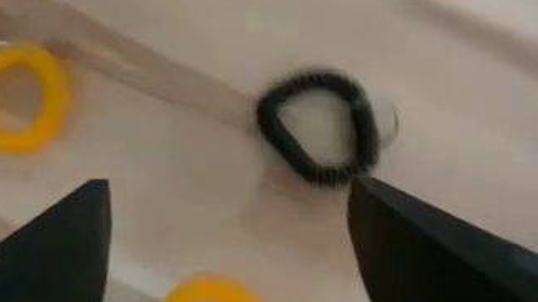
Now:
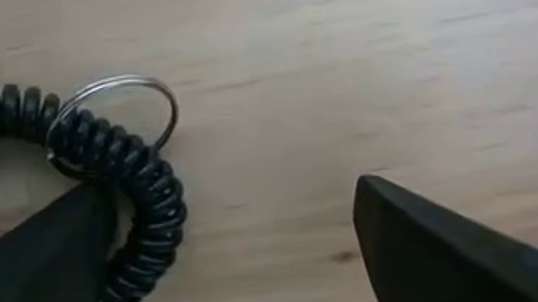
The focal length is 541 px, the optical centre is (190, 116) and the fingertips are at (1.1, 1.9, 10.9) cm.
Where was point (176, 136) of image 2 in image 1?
[397, 139]
